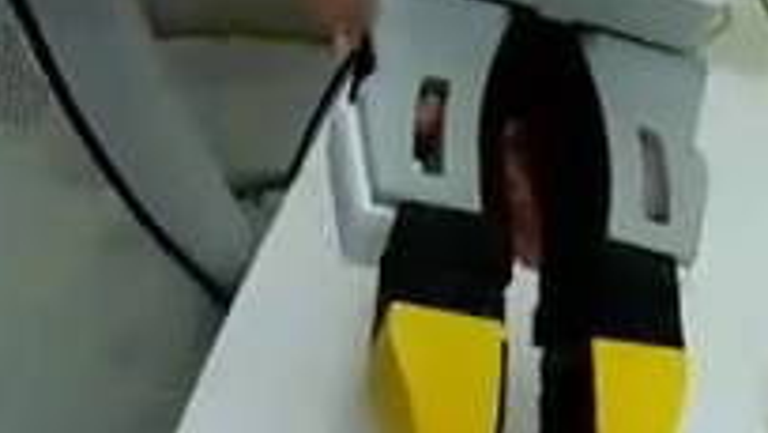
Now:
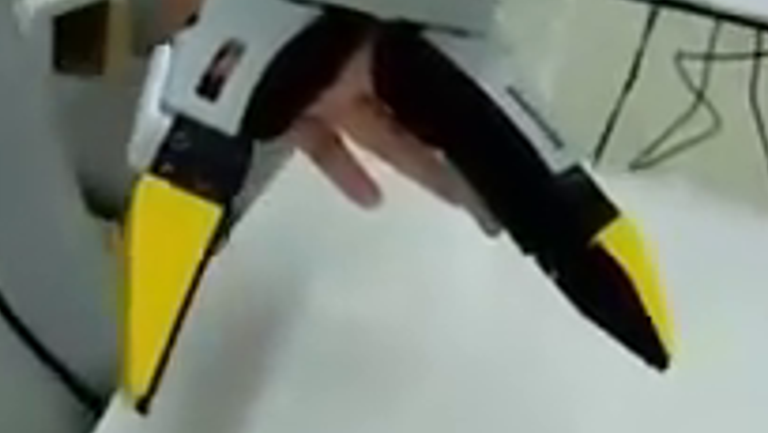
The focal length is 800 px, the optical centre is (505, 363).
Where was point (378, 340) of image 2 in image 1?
hidden
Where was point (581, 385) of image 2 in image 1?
hidden
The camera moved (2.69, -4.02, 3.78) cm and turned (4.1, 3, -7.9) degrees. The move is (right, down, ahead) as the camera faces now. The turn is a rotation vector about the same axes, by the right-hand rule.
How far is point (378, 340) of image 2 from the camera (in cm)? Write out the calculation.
Same point in image 1: hidden, so can't triangulate
Depth by eye ≈ 34.6 cm
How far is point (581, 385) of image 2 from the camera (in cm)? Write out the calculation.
Same point in image 1: hidden, so can't triangulate
Depth by eye ≈ 35.5 cm
